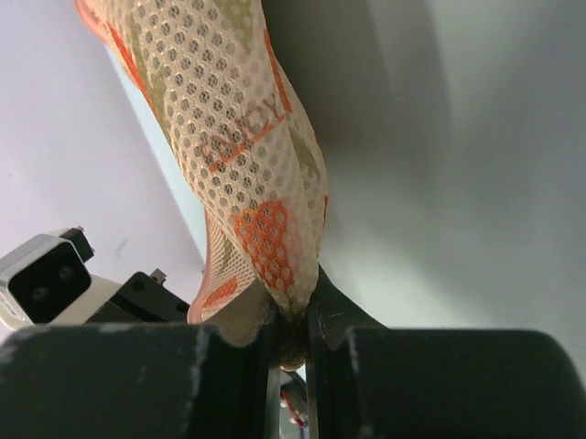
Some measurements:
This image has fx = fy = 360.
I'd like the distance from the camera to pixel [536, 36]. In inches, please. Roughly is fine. I'd say 3 in.
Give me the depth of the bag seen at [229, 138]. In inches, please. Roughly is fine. That's 3 in.
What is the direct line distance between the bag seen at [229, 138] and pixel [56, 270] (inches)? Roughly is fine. It comes to 8 in.
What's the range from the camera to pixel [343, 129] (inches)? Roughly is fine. That's 6 in.
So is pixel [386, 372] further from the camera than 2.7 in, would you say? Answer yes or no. no
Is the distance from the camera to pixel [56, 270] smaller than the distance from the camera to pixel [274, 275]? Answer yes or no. no
